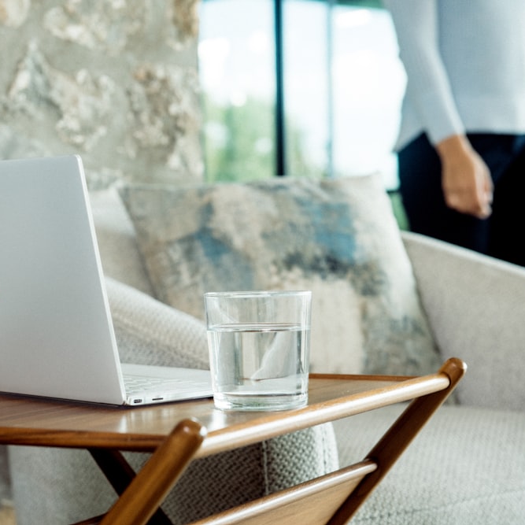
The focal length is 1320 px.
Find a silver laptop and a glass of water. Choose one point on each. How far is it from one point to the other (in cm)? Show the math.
Silver laptop: at (11, 283), depth ≈ 114.5 cm
Glass of water: at (260, 349), depth ≈ 107.5 cm
Gap across the image ≈ 21.8 cm
Depth gap = 114.5 - 107.5 = 7.0 cm
Total distance = √(gap across the image² + depth gap²) = √(21.8² + 7.0²) = 22.9 cm
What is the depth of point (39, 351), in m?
1.149
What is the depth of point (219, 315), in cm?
109.8
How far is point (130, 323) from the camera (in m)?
1.466
